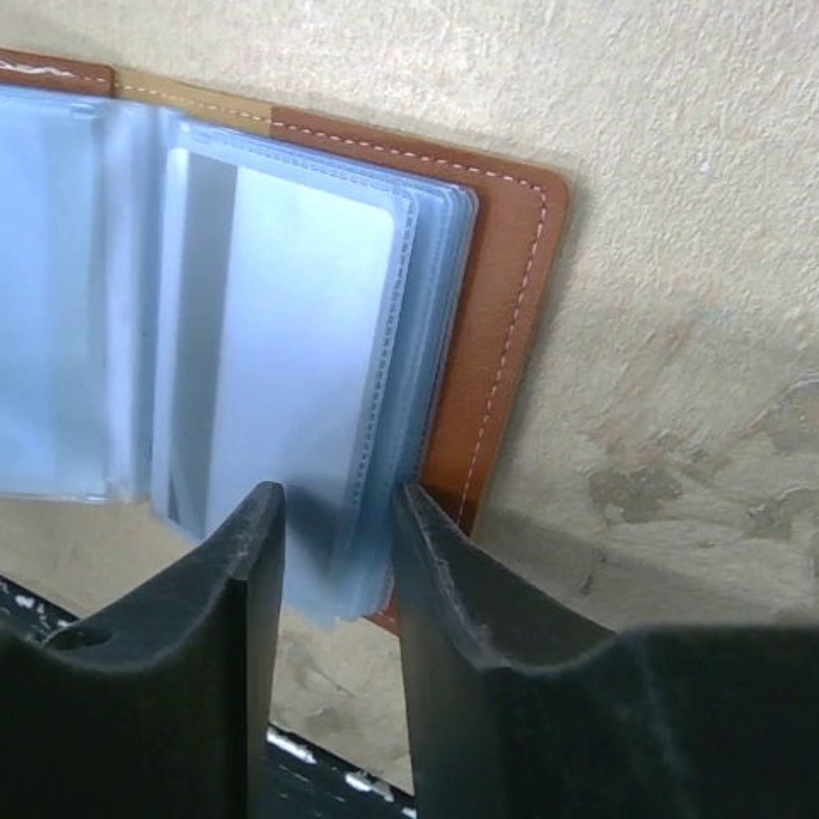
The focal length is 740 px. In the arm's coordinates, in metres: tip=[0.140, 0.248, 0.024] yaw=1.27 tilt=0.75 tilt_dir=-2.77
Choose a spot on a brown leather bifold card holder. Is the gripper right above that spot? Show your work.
Brown leather bifold card holder: at (222, 277)
Spot straight below the gripper: (337, 497)
Gap right in the image ≈ -0.027 m
Gap up in the image ≈ 0.042 m
Image right, in the arm's axes = (cos(yaw), sin(yaw)) = (cos(1.27), sin(1.27)) = (0.296, 0.955)
Image up, in the arm's axes = (-sin(yaw), cos(yaw)) = (-0.955, 0.296)
Move = gap right × image right + gap up × image up = -0.027 × (0.296, 0.955) + 0.042 × (-0.955, 0.296) = (-0.048, -0.013) m
New position = tip + move = (0.140, 0.248) + (-0.048, -0.013) = (0.092, 0.235) m
Length of the move = √((-0.048)² + (-0.013)²) = 0.050 m
Lined up (within 0.02 m)? 0.050 ≥ 0.02, so no
